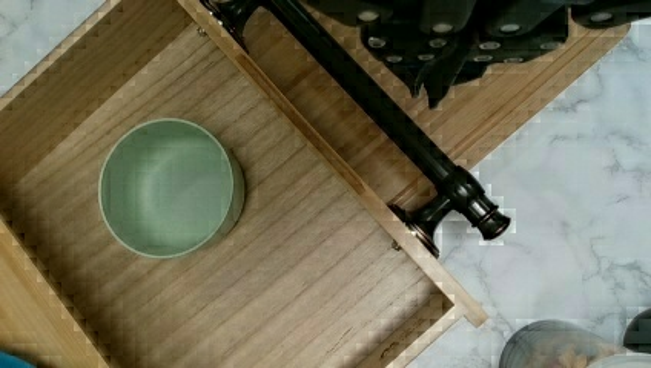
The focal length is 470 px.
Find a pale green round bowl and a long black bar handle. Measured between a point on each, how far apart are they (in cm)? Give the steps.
Pale green round bowl: pixel (171, 186), depth ≈ 43.1 cm
Long black bar handle: pixel (384, 115), depth ≈ 36.6 cm
Offset in the image plane ≈ 19.5 cm
Depth offset = 43.1 - 36.6 = 6.5 cm
Distance = √(offset in the image plane² + depth offset²) = √(19.5² + 6.5²) = 20.6 cm
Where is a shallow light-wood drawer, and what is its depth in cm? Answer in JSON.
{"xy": [306, 307], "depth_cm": 41.4}
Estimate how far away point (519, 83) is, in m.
0.431
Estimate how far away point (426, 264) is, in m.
0.324
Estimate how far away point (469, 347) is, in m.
0.430
